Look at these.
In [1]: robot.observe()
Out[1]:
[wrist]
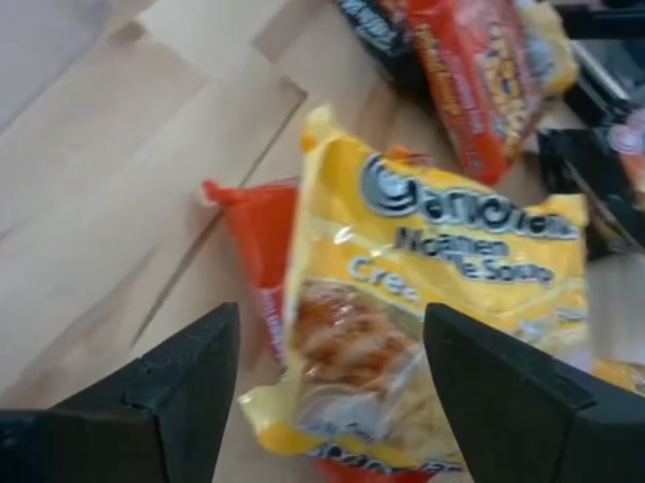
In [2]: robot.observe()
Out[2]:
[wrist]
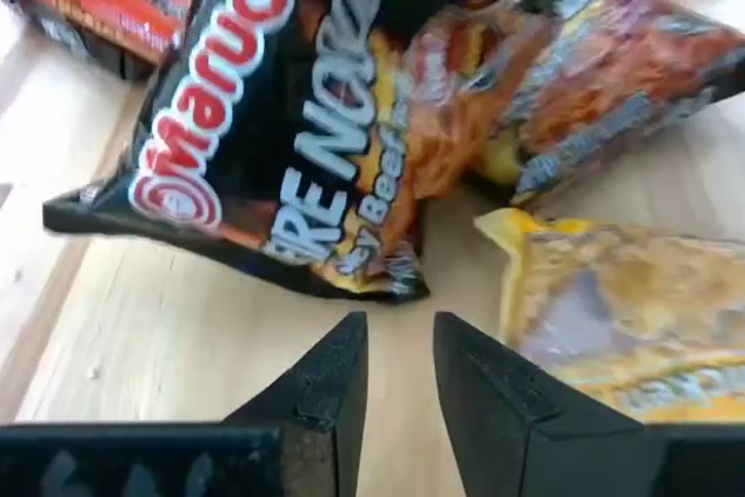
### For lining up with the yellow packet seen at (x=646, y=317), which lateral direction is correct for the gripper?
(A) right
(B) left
(A) right

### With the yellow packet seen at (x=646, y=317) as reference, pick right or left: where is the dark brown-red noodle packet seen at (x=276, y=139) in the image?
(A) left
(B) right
(A) left

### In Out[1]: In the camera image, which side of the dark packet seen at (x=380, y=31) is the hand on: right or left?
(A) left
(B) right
(A) left

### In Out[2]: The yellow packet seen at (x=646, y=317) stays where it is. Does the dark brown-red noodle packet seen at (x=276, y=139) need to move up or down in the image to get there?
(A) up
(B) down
(B) down

